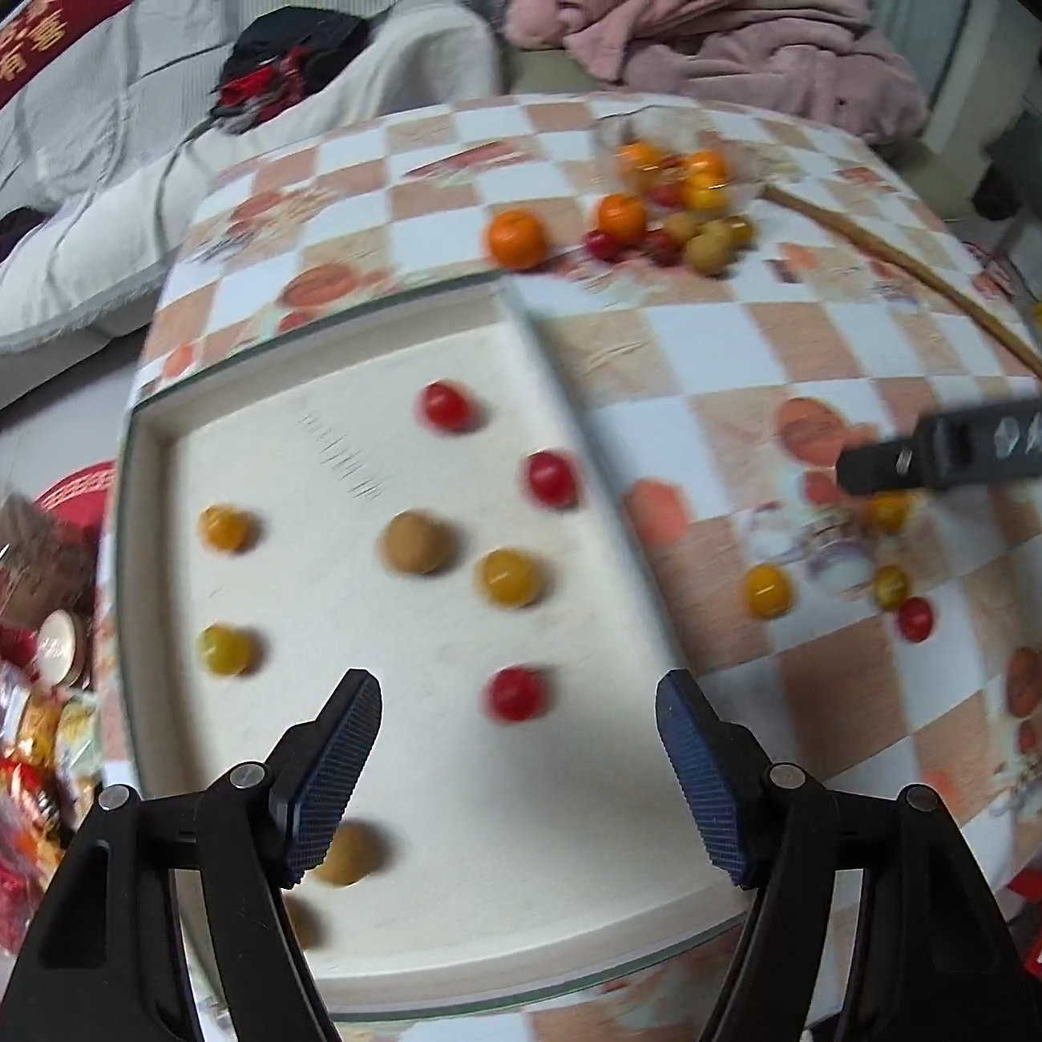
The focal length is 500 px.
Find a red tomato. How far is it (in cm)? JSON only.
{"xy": [514, 692], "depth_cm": 16.3}
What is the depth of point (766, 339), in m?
0.237
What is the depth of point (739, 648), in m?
0.184
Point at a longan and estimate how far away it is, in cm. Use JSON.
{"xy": [419, 543], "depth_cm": 17.6}
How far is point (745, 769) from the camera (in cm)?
7.5
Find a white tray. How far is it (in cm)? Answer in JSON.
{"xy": [432, 897], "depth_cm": 15.2}
